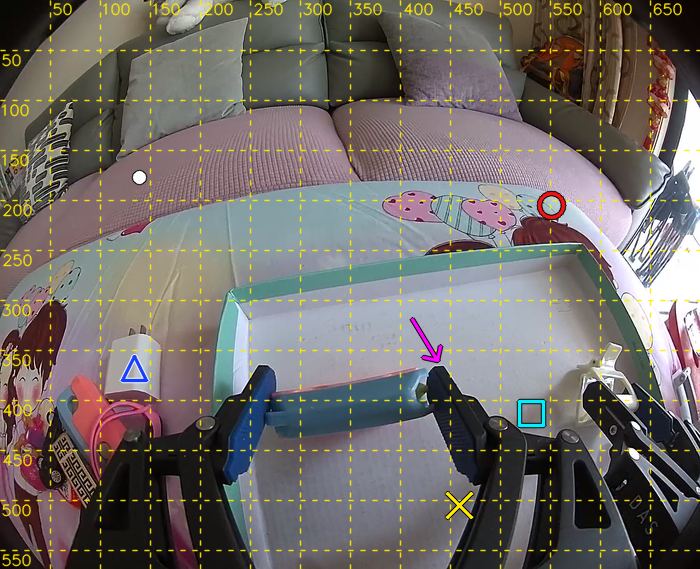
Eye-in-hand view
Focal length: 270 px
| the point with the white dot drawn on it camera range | 353 mm |
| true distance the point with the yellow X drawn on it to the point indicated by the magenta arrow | 88 mm |
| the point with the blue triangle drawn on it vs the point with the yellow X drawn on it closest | the point with the yellow X drawn on it |
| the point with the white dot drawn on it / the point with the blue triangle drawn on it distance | 443 mm |
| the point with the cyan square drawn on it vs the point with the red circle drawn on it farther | the point with the red circle drawn on it |
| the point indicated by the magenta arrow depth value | 152 mm |
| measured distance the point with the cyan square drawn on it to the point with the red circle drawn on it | 284 mm |
